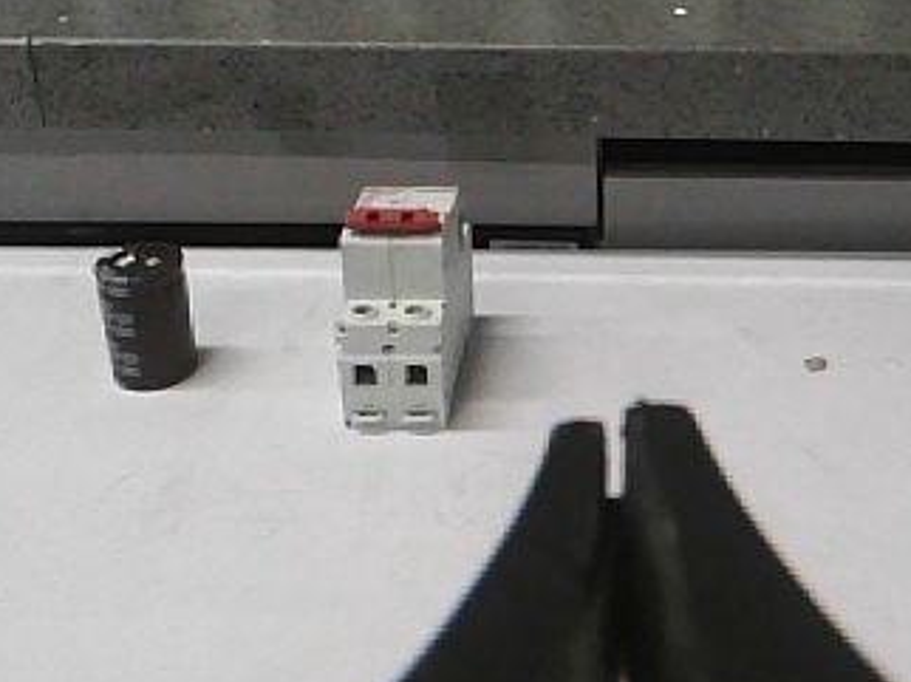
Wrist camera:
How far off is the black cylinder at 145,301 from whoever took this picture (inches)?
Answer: Roughly 19.2 inches.
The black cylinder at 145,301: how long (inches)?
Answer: Roughly 2.1 inches.
